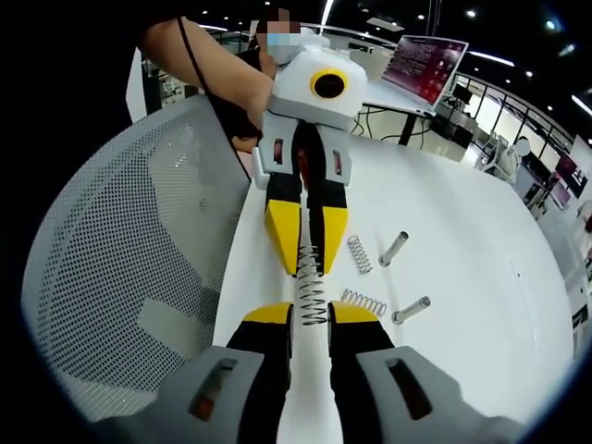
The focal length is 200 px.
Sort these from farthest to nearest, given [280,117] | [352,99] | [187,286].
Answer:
[187,286]
[280,117]
[352,99]

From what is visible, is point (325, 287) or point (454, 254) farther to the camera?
point (454, 254)

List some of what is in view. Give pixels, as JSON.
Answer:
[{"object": "spring", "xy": [312, 288]}]

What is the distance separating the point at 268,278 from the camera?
21.3cm

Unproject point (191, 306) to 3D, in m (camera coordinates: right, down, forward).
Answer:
(-0.129, 0.099, 0.181)

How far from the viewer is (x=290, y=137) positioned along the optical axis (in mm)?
146

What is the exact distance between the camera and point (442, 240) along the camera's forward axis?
27.9 centimetres

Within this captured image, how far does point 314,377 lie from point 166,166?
0.27 meters

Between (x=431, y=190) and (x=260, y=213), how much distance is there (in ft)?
1.26

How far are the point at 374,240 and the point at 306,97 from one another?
21.1 centimetres

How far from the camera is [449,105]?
3.17 meters

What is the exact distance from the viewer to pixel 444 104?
3.18m

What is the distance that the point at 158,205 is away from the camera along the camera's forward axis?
0.541 feet

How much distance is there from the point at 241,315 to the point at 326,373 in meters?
0.10

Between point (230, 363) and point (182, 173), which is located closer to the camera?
point (230, 363)

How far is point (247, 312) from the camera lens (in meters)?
0.18

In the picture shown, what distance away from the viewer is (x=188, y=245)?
0.20 metres

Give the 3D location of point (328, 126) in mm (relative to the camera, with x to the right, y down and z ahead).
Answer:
(22, -82, 156)
